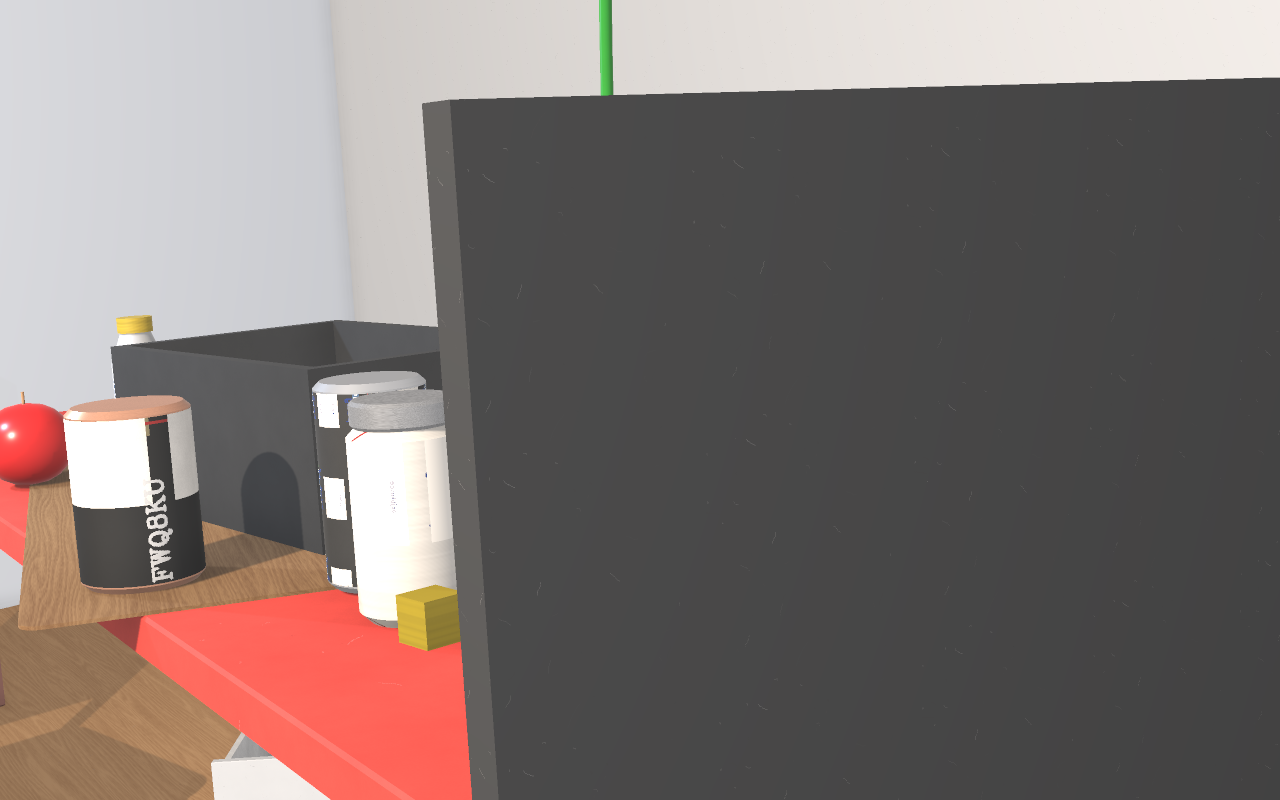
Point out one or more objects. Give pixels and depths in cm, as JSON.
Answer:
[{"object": "jar", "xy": [399, 498], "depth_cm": 85.1}]

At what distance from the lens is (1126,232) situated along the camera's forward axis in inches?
26.87

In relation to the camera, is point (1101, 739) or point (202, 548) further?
point (202, 548)

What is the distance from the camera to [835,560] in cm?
61.0

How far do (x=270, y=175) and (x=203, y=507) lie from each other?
3.782 m

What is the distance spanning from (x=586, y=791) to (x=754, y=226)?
206mm

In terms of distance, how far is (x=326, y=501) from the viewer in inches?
36.86

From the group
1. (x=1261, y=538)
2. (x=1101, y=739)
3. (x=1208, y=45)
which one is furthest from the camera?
(x=1208, y=45)

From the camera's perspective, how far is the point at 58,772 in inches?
119.49

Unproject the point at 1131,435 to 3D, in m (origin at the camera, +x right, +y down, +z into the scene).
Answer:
(0.211, 0.015, 0.696)

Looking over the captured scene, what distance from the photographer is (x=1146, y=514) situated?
0.706m

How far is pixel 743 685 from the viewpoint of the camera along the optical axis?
591 millimetres

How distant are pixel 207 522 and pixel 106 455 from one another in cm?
21.7

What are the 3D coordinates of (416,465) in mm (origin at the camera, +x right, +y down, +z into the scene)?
(-117, 34, 851)

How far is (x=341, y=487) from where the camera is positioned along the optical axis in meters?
0.925

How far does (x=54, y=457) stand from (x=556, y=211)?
3.049 ft

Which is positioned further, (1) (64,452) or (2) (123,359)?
(1) (64,452)

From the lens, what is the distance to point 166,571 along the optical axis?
96.7 cm
